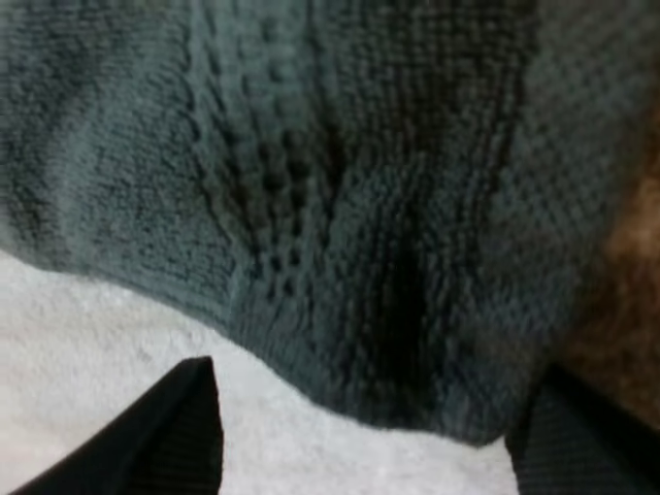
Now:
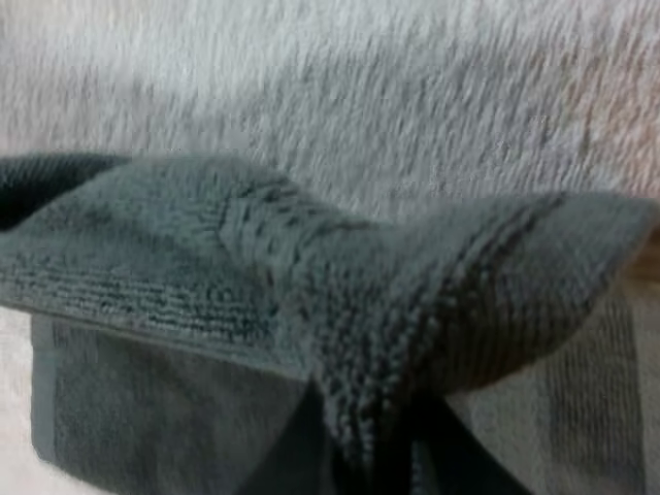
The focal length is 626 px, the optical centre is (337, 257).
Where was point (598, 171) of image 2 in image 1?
out of view
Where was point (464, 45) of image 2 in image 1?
out of view
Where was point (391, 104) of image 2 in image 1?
out of view
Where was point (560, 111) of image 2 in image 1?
out of view
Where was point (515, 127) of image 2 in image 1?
out of view
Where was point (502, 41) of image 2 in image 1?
out of view
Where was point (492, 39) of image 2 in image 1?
out of view
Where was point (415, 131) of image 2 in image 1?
out of view
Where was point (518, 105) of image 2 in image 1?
out of view
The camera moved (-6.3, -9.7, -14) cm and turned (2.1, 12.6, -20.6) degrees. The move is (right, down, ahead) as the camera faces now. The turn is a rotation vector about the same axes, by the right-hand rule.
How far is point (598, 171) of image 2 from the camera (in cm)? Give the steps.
In image 1: out of view, so can't triangulate
Estimated depth: about 20.5 cm
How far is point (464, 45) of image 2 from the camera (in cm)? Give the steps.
In image 1: out of view, so can't triangulate
Estimated depth: about 21.7 cm
